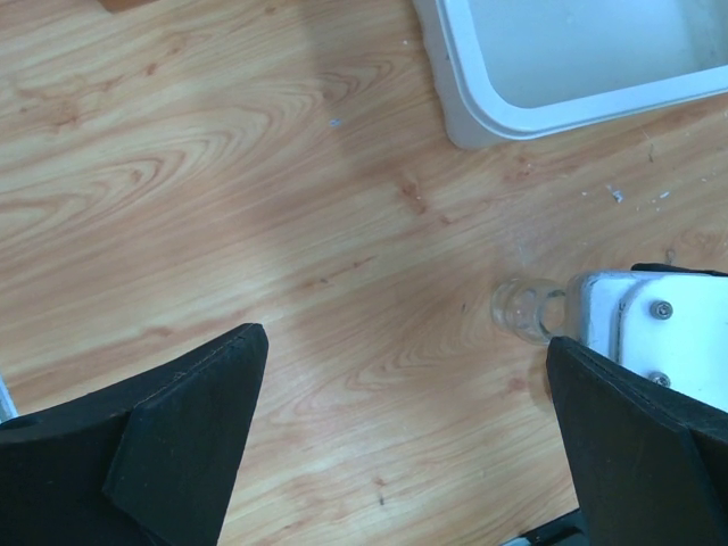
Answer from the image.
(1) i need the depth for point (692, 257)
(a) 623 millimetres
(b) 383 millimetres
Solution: (b)
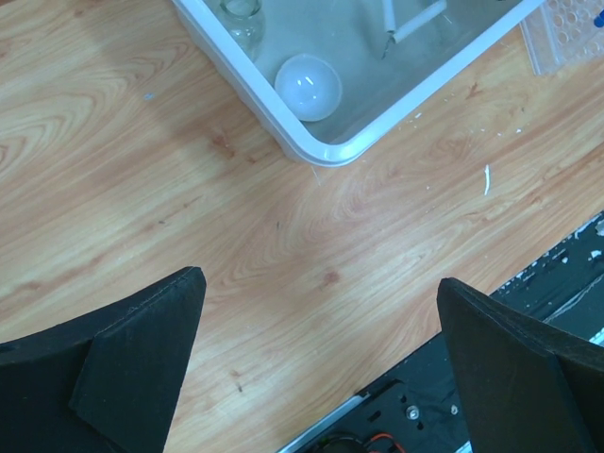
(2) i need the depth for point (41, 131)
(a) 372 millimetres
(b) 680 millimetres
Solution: (a)
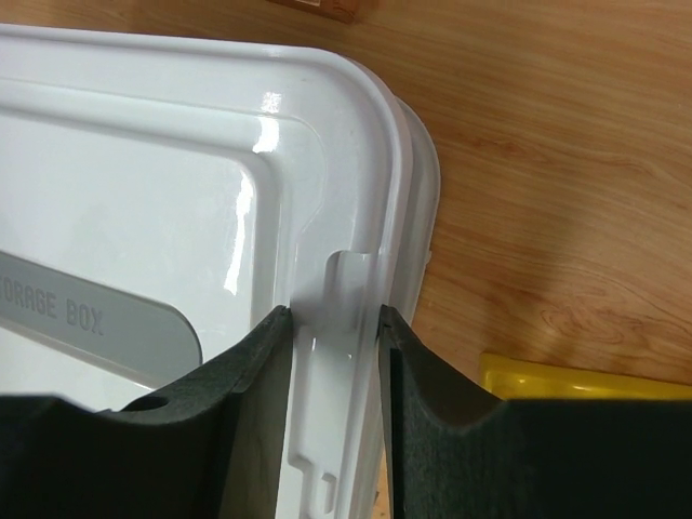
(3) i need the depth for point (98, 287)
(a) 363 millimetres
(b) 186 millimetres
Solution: (b)
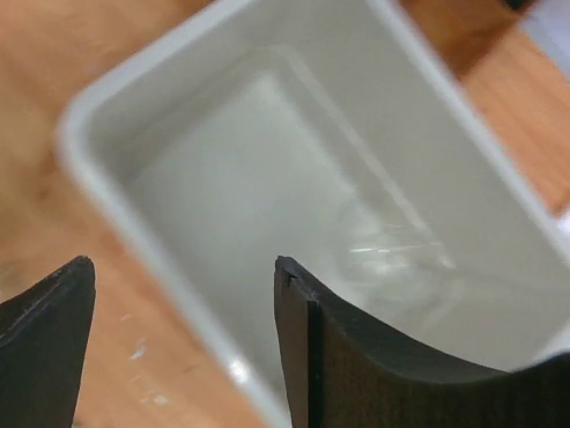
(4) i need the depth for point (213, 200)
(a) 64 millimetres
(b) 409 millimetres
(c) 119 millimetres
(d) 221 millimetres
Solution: (b)
